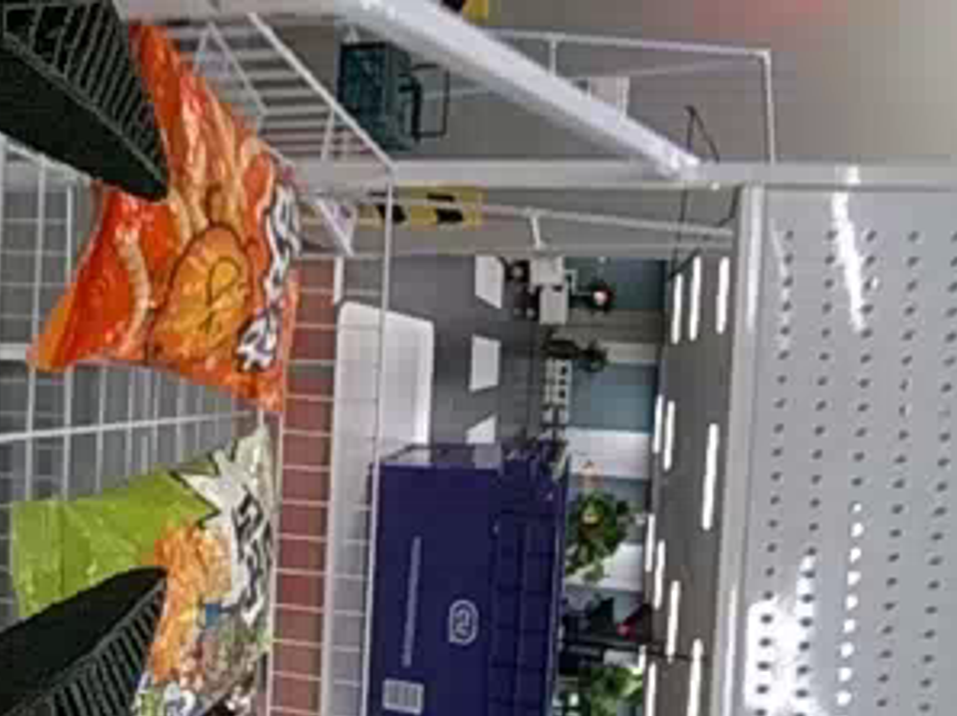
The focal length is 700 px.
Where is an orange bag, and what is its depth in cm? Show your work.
Position in the image: (200, 255)
Edges: (158, 364), (207, 83)
Span in the image = √((207 − 158)² + (364 − 83)²) = 285 px
Real span ≈ 13.9 cm
Distance from the camera = focal length × real span ÷ span in the image = 700 × 13.9 ÷ 285 = 34.1 cm
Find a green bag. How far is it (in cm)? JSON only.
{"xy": [72, 544], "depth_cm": 29.5}
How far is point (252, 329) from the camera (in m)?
0.41
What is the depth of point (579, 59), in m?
2.09
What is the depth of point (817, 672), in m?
0.45
